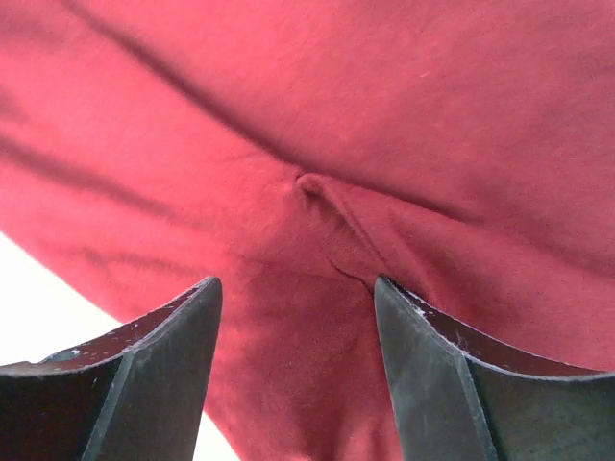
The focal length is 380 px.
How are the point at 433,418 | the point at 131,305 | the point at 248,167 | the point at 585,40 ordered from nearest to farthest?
the point at 433,418
the point at 585,40
the point at 248,167
the point at 131,305

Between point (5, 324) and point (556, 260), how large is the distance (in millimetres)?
266

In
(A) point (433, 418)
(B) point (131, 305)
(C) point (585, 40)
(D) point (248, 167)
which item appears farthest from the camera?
(B) point (131, 305)

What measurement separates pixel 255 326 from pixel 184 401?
66 millimetres

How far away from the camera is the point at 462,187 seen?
129 millimetres

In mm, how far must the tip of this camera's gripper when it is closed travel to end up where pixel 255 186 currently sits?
43

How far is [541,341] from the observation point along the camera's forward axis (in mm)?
134

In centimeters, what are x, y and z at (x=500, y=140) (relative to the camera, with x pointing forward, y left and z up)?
(12.5, -6.4, 3.1)

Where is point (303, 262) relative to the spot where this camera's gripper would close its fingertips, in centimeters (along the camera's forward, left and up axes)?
(0.5, -0.2, 0.8)

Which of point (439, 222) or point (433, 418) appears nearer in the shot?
point (433, 418)

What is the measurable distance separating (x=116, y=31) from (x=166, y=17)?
0.025 metres

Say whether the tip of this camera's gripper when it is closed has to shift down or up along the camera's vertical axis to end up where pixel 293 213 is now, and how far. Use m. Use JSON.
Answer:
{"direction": "up", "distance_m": 0.028}

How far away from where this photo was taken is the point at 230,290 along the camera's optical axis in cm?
16.6

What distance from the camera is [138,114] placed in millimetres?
162

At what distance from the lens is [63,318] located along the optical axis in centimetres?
19.3

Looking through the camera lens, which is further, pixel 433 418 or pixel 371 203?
pixel 371 203

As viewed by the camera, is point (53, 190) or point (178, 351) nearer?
point (178, 351)

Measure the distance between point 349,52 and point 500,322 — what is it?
11.2 centimetres

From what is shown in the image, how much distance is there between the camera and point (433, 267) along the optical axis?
0.448 ft

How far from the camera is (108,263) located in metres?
0.180

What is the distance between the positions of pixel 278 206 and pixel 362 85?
5.5cm

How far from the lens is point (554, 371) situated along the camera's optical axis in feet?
0.202

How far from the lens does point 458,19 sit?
0.402 ft

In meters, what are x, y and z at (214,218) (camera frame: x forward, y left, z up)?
(0.159, 0.039, 0.006)

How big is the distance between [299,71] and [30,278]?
173 millimetres

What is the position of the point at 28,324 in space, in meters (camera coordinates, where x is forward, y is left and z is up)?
(0.200, 0.150, -0.049)

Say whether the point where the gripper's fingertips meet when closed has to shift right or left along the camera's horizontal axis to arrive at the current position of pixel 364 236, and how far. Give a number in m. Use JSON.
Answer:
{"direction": "right", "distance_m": 0.025}
